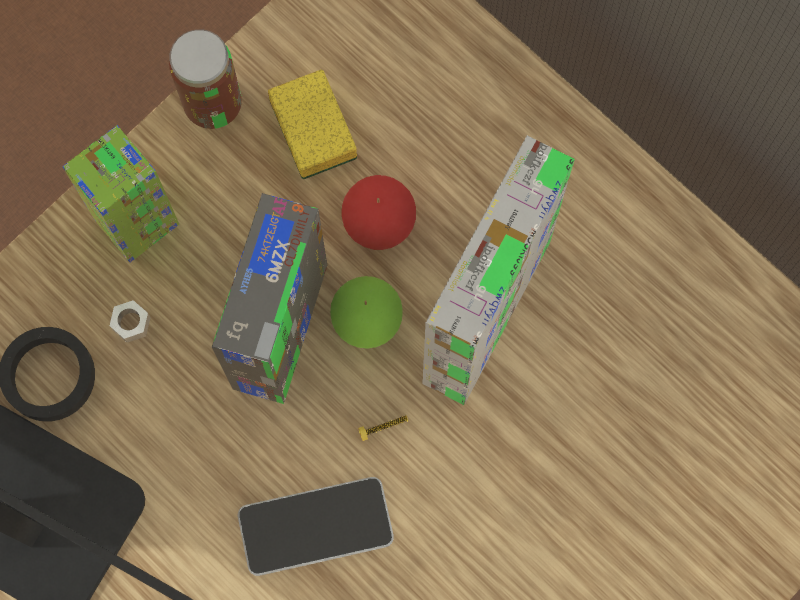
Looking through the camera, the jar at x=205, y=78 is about 5.9 feet away.
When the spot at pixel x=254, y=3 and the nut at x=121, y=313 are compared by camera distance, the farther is the spot at pixel x=254, y=3.
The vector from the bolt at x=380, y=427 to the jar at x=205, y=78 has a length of 1.4 feet.
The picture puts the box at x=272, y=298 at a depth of 5.4 feet.
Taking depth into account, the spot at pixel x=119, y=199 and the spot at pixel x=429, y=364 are 1.2 feet apart.
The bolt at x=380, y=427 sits 6.0 feet from the camera.
